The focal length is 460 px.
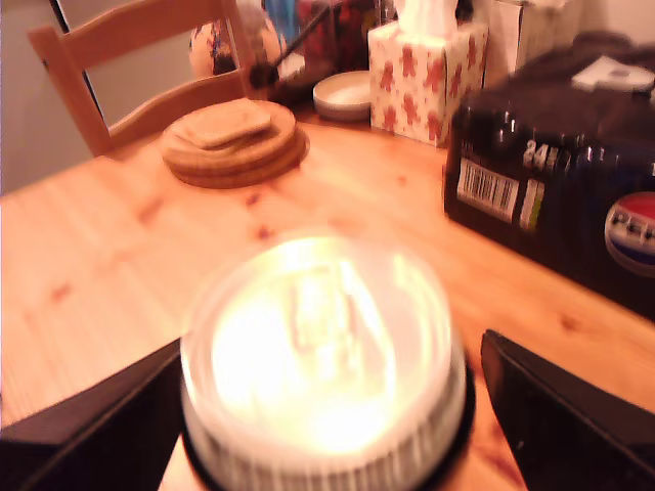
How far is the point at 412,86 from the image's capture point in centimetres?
55.9

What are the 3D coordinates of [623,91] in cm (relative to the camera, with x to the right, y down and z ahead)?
(24.3, -13.2, 39.0)

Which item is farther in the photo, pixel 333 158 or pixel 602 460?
pixel 333 158

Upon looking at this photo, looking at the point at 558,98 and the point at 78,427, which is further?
the point at 558,98

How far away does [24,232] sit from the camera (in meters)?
0.539

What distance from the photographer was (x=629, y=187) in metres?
0.323

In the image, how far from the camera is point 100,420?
84 mm

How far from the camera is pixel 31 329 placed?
417mm

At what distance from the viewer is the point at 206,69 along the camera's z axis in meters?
1.053

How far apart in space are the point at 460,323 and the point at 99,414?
324 mm

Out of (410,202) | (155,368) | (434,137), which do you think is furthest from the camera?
(434,137)

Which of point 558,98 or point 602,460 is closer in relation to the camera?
point 602,460

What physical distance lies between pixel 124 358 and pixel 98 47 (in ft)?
1.548

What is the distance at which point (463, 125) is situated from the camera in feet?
1.344

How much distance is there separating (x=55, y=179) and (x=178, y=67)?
1083 millimetres

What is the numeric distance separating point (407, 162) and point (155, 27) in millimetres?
432

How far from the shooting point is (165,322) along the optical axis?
1.337 feet

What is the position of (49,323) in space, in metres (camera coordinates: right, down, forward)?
(-0.258, 0.068, 0.421)

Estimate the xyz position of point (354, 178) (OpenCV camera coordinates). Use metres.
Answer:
(0.024, -0.084, 0.557)

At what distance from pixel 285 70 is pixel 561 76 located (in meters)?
0.419

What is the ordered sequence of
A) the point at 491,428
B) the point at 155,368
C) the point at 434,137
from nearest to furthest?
the point at 155,368 < the point at 491,428 < the point at 434,137

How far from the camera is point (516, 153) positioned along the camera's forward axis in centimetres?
37.8

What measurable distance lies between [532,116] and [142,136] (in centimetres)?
56.5
